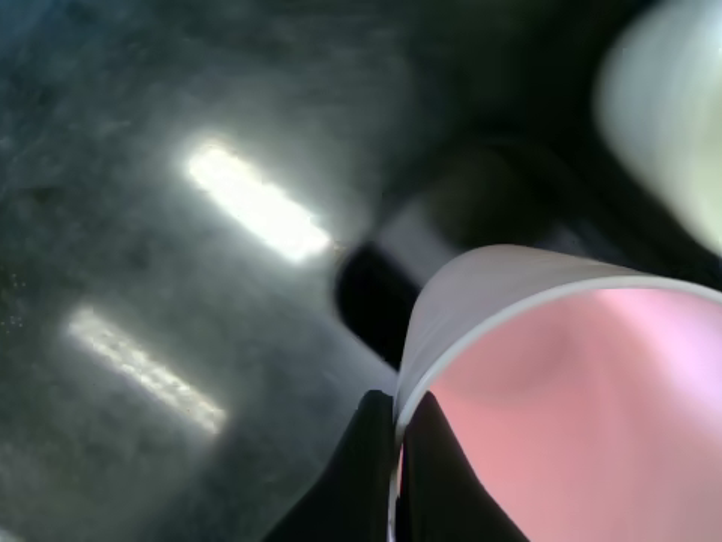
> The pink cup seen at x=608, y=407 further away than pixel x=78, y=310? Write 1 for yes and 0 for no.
0
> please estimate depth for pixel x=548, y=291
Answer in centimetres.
about 7.8 centimetres
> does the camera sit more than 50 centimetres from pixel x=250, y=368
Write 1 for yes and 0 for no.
0
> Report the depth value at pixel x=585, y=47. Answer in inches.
about 6.8 inches
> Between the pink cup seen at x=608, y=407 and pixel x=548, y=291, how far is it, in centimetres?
about 7.5 centimetres
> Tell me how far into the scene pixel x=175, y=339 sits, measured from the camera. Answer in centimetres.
about 23.3 centimetres
